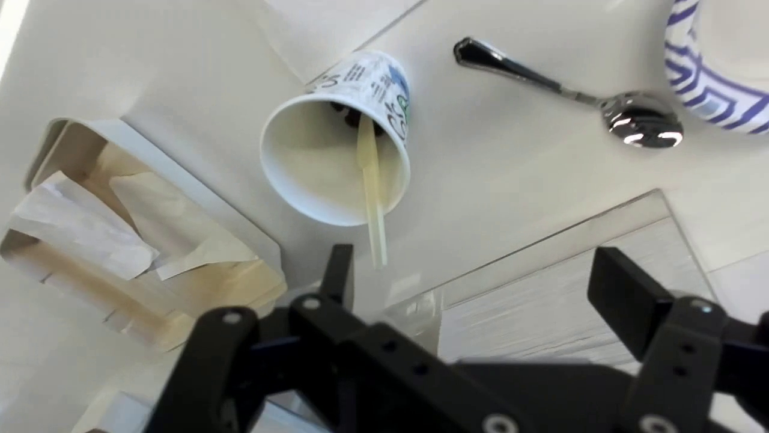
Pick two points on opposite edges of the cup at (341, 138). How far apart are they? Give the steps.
True size ≈ 8.0 cm
Edges: (260, 139), (406, 138)
Size in pixels = √((406 − 260)² + (139 − 138)²) = 146 px
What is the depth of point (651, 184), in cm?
35.2
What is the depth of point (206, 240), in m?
0.472
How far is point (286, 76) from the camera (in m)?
0.344
